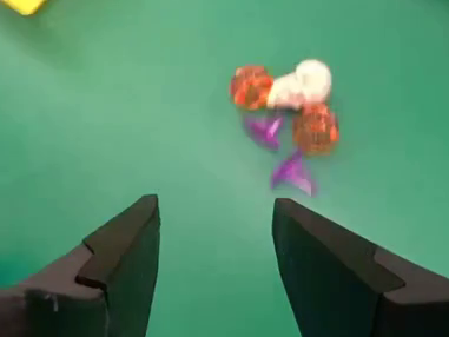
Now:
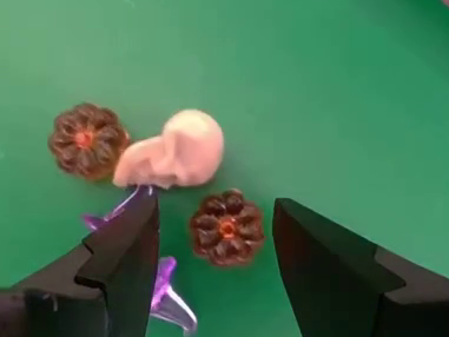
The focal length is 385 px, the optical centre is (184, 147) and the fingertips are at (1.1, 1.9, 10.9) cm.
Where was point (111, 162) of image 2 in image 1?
[264, 94]
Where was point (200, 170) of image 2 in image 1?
[318, 92]
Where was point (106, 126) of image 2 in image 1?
[259, 76]
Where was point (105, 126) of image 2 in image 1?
[259, 76]
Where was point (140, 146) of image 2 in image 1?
[282, 80]
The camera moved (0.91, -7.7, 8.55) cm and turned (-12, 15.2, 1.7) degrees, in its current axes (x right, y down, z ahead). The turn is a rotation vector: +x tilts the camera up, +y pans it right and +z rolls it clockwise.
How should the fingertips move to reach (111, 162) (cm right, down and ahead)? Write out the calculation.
In image 1: (264, 94)
Lens distortion: small
Without the rotation = (264, 94) rotated by (12, -15.2, -1.7) degrees = (159, 9)
Shift in y = 9 - 162 = -153 px
Pixels from centre = 9 - 147 = -138 px
Depth = (focal length * move down - pixels from centre * move ahead) / shift = (385 * (-7.7) - (-138) * 8.55) / (-153) = (-2964.5 - (-1179.9)) / (-153) = -1784.6 / (-153) = 11.7 cm
Right of the camera = (x - centre x) * depth / focal length = (111 - 184) * 11.7 / 385 = -2.2 cm
Down from the camera = (y - centre y) * depth / focal length = (162 - 147) * 11.7 / 385 = 0.5 cm
Offset = (right, down, depth) - fingertips = (-2.2, 0.5, 11.7) - (1.1, 1.9, 10.9) = (-3.3, -1.4, 0.8) cm
Is that point where the fingertips would close? maybe
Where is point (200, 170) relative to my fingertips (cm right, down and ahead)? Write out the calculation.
In image 1: (318, 92)
Lens distortion: small
Without the rotation = (318, 92) rotated by (12, -15.2, -1.7) degrees = (212, 8)
Shift in y = 8 - 170 = -162 px
Pixels from centre = 8 - 147 = -139 px
Depth = (focal length * move down - pixels from centre * move ahead) / shift = (385 * (-7.7) - (-139) * 8.55) / (-162) = (-2964.5 - (-1188.45)) / (-162) = -1776.05 / (-162) = 11.0 cm
Right of the camera = (x - centre x) * depth / focal length = (200 - 184) * 11.0 / 385 = 0.5 cm
Down from the camera = (y - centre y) * depth / focal length = (170 - 147) * 11.0 / 385 = 0.7 cm
Offset = (right, down, depth) - fingertips = (0.5, 0.7, 11.0) - (1.1, 1.9, 10.9) = (-0.6, -1.2, 0.1) cm
Is that point where the fingertips would close? maybe
